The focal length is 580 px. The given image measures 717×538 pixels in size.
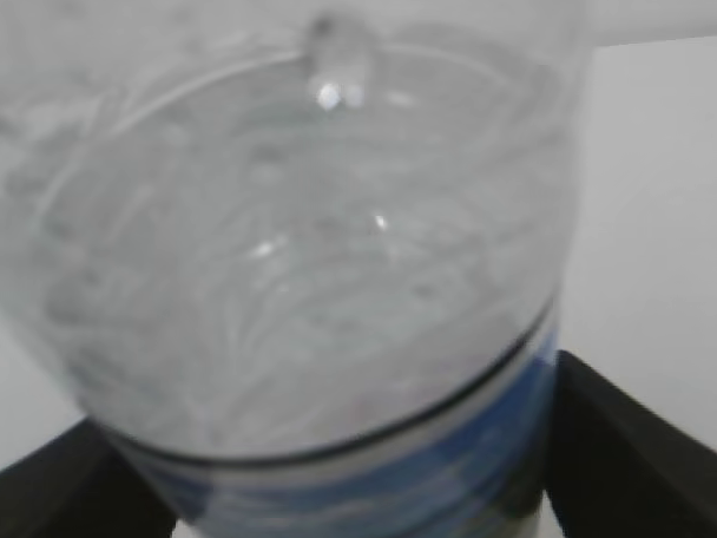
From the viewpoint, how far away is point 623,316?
0.654ft

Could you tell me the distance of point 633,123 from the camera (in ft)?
0.895

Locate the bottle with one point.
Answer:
(317, 283)

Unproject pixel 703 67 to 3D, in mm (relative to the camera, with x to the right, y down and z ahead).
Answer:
(177, -103, 294)

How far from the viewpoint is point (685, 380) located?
17.9 cm

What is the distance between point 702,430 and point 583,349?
1.58 inches

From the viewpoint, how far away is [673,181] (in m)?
0.241

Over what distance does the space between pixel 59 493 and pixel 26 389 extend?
6.96 inches

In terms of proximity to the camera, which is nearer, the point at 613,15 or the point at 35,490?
the point at 35,490

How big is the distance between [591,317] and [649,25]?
22.9 cm

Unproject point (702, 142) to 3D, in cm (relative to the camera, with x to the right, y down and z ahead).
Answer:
(15.3, -5.6, 25.5)

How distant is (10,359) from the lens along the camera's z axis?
0.235 m

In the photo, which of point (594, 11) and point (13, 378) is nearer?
point (13, 378)

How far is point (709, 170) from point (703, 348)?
95 millimetres

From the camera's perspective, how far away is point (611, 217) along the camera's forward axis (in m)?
0.233

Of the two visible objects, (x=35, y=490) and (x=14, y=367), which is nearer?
(x=35, y=490)

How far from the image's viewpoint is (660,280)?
207mm

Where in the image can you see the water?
(295,296)

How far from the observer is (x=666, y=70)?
0.298 meters
